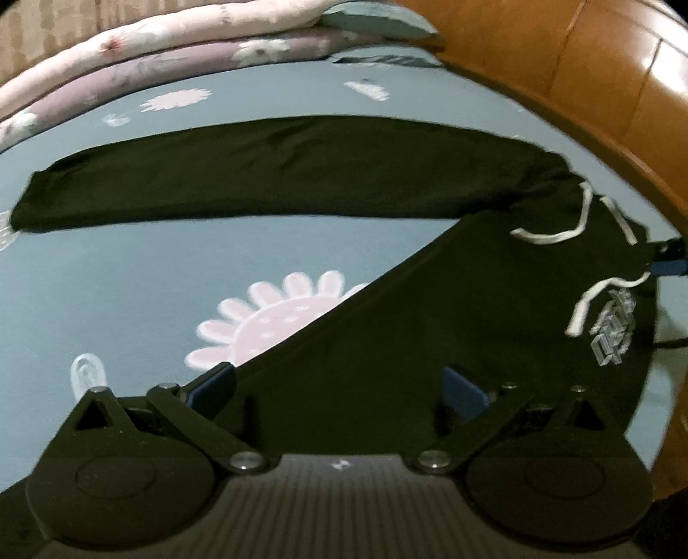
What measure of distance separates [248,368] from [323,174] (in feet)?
0.748

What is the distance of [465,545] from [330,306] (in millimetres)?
198

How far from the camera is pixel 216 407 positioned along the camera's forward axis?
11.9 cm

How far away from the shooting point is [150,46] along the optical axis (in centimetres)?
54.5

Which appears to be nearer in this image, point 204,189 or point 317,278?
point 317,278

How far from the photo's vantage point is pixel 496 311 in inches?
9.05

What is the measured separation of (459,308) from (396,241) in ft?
0.283

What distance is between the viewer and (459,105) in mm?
603

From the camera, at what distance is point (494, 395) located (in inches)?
3.85

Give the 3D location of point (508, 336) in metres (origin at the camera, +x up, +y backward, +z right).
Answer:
(-0.035, -0.216, 0.127)

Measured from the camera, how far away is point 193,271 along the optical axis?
0.778 feet

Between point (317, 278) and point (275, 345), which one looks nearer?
point (275, 345)

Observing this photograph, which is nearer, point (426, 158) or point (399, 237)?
point (399, 237)

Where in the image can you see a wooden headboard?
(581, 65)

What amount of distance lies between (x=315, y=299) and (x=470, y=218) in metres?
0.175

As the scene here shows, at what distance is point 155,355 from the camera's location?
187 millimetres

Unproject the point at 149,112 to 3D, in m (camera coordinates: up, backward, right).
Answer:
(0.342, -0.466, -0.366)

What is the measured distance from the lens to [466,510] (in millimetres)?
44

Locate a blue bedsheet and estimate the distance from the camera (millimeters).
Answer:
[129, 266], 233 millimeters
